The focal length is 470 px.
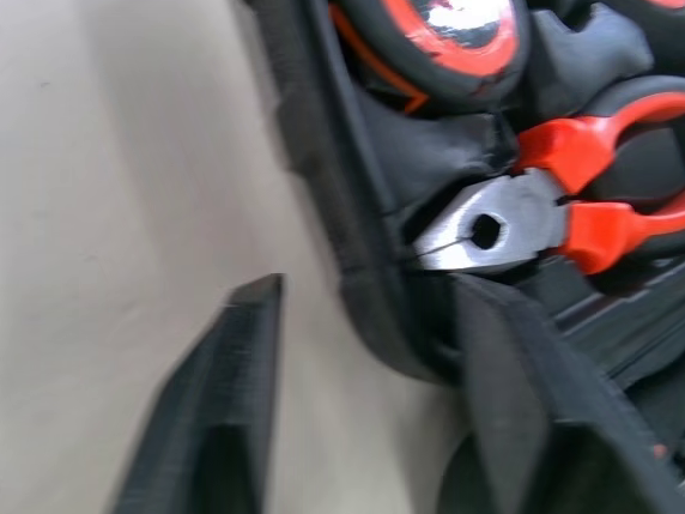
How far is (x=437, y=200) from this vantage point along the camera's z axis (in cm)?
11.0

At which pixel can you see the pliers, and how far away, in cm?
(544, 224), 11.8 cm

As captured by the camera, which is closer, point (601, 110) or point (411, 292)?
point (411, 292)

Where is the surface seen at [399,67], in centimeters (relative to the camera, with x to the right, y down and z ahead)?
(1.3, -4.2, 10.6)

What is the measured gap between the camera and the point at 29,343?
0.281ft

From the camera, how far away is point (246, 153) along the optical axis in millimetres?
112

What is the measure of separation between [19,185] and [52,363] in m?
0.035

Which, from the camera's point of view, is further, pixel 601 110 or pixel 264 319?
pixel 601 110

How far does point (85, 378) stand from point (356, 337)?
6.0 centimetres

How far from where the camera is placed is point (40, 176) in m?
0.092

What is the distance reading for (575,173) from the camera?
12.4cm

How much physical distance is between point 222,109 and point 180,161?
1.7 cm

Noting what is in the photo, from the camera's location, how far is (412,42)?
0.344ft

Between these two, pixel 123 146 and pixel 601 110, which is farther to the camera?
pixel 601 110

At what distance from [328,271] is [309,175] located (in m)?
0.024

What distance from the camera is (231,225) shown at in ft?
0.353

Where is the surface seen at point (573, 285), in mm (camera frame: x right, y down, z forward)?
(59, 7, 123)

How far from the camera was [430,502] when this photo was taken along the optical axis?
120 mm
